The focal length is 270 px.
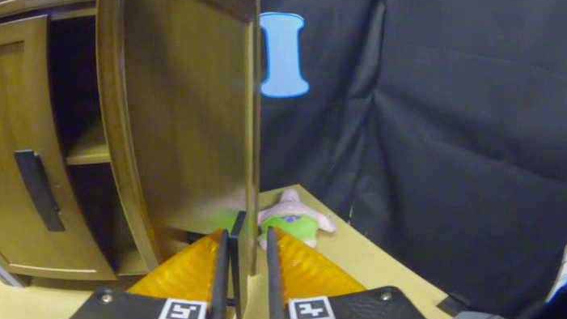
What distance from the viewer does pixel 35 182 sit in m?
0.213

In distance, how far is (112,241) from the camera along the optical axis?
43.2 centimetres

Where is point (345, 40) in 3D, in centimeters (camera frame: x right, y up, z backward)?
(23.7, 46.9, -81.6)

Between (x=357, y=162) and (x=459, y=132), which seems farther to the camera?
(x=357, y=162)

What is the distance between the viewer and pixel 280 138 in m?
0.855

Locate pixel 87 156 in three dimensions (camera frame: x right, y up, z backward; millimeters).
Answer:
(-250, -5, -267)

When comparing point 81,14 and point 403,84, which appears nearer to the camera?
point 81,14

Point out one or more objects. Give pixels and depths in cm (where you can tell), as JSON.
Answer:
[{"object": "plush toy", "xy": [294, 219], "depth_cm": 60.4}, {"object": "wooden table", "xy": [51, 312]}, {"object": "inner shelf", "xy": [87, 150], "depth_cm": 28.3}]

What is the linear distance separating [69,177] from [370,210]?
112.9 centimetres

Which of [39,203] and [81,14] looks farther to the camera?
[39,203]

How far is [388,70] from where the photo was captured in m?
0.892

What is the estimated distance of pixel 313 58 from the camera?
2.586ft

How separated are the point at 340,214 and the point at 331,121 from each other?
53.4cm

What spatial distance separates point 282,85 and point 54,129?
0.649 meters

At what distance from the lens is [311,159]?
96.7 cm

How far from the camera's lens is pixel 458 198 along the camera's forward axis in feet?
2.526

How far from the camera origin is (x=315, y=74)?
81.7cm

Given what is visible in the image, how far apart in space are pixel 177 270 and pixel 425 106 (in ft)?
3.062
